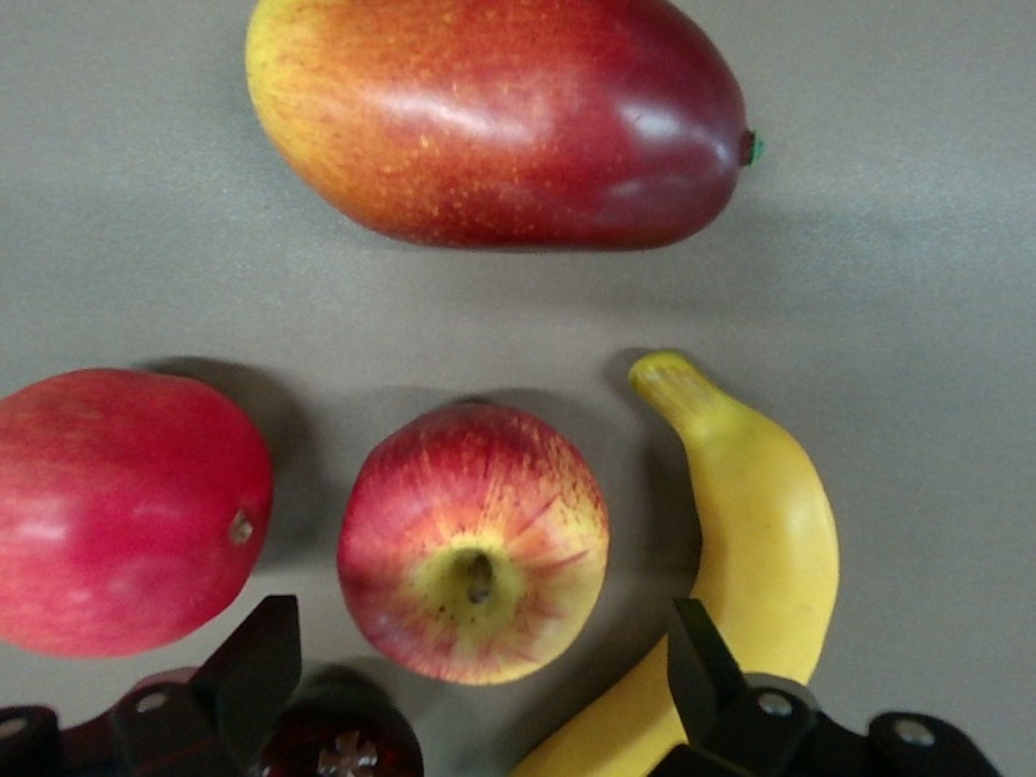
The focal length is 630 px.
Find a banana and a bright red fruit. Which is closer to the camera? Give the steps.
Banana: at (735, 567), depth ~ 18.4 cm
Bright red fruit: at (122, 509), depth ~ 14.1 cm
Depths: 14.1 < 18.4
Closer to the camera: bright red fruit
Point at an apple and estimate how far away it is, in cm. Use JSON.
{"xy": [475, 564], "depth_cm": 15.9}
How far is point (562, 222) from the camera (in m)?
0.144
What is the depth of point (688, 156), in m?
0.138
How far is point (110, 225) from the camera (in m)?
0.189
